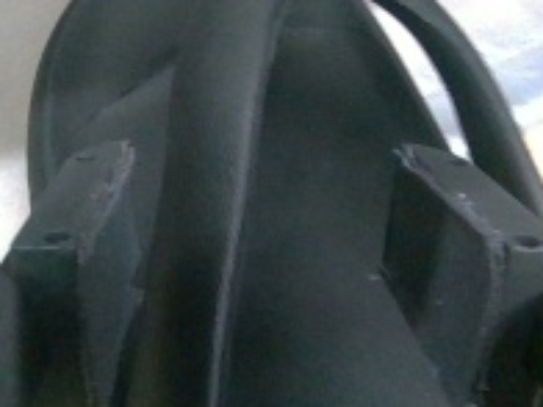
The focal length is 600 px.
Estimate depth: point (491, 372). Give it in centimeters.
The depth is 8.2 cm.
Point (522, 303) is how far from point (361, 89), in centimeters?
About 12.4 cm, straight-line.
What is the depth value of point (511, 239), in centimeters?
The camera is 7.7 cm from point (511, 239).
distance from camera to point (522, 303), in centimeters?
The depth is 7.8 cm.
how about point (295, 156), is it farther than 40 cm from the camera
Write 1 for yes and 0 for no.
0
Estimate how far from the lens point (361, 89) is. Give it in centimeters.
Point (361, 89) sits about 19.3 cm away.
